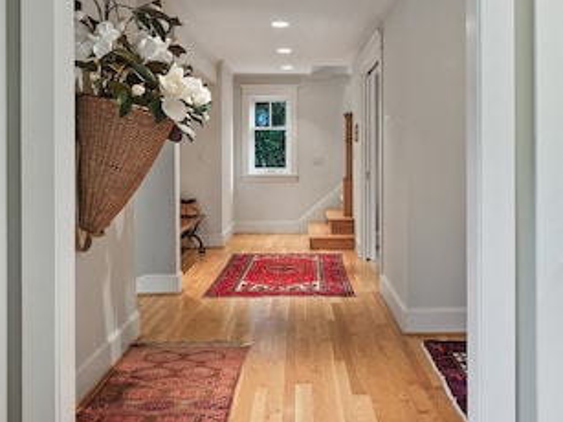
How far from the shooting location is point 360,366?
453 centimetres

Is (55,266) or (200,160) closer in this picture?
(55,266)

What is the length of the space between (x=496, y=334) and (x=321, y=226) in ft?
28.9

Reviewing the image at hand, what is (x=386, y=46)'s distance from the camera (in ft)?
21.2

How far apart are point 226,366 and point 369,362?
0.84 m

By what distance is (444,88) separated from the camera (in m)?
5.39

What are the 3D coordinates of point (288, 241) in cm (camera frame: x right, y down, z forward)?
(11, 44, 1144)

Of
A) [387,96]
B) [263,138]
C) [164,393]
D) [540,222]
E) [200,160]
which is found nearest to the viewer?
[540,222]

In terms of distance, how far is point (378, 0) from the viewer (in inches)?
244

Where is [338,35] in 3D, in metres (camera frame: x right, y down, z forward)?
(0.58, -1.75, 8.02)

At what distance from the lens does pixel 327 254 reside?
32.7 ft

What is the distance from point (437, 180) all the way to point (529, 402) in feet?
10.4

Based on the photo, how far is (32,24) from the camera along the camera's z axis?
233 centimetres

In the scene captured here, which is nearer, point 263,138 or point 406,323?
point 406,323

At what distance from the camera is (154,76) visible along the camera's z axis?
2712 millimetres

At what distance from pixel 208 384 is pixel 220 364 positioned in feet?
1.41

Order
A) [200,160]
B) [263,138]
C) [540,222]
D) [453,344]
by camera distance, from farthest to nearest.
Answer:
[263,138], [200,160], [453,344], [540,222]

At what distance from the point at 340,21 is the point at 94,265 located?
386 cm

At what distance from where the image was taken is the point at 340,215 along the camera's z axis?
10.8 m

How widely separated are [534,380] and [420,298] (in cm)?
310

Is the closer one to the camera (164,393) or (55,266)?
(55,266)

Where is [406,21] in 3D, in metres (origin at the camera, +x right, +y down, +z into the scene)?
(0.85, -1.28, 5.41)

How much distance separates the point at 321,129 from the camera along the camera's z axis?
12.3 meters
